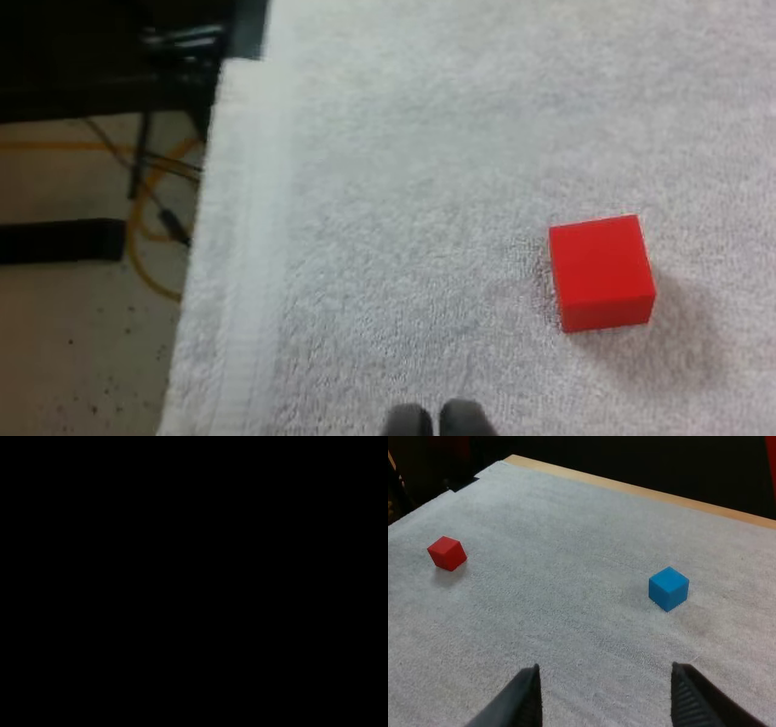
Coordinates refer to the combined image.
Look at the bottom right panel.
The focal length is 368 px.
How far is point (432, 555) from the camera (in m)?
0.627
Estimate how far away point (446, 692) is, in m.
0.465
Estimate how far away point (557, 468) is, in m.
0.876
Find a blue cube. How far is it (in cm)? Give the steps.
Pixel: (667, 589)
Edge pixels: (654, 602), (682, 574)
Size in pixels = √((682 - 654)² + (602 - 574)²) = 40 px
True size ≈ 5.5 cm
Distance = focal length × true size / size in pixels = 368 × 5.5 / 40 = 50.6 cm
